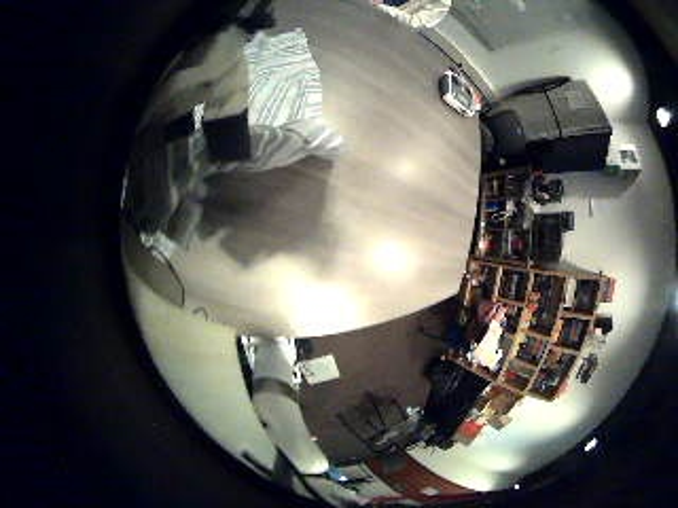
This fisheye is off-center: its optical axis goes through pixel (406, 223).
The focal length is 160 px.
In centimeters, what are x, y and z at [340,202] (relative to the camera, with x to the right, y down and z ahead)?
(-12.7, -4.1, 28.9)

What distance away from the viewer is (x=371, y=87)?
12.45 inches

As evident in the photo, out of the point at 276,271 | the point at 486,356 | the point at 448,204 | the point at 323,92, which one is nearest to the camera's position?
the point at 276,271

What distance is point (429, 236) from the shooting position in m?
0.432

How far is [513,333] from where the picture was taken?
1.368m

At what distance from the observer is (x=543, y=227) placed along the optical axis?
152.0 centimetres

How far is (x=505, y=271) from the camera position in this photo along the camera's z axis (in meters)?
1.786

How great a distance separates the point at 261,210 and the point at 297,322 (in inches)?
8.43

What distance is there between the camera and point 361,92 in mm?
301

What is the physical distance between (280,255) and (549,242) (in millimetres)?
2231

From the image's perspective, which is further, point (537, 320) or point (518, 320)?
point (518, 320)

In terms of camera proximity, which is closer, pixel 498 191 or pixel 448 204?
pixel 448 204

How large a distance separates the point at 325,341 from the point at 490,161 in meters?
2.828

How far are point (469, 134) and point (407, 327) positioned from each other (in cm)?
161.5

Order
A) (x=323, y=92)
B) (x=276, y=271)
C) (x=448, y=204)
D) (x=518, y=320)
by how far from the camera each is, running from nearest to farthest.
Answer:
(x=276, y=271), (x=323, y=92), (x=448, y=204), (x=518, y=320)

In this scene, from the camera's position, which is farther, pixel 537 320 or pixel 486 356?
pixel 537 320

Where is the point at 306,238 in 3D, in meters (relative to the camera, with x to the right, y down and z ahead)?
(-0.178, 0.026, 0.252)

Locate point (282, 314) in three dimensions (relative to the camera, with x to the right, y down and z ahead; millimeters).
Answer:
(-226, 165, 216)

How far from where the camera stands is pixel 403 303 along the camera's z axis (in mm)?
382

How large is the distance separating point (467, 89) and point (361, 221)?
0.655m

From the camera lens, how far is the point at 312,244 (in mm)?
258

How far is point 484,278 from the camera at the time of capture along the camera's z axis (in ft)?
6.181

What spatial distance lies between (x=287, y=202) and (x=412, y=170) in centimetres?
29.1
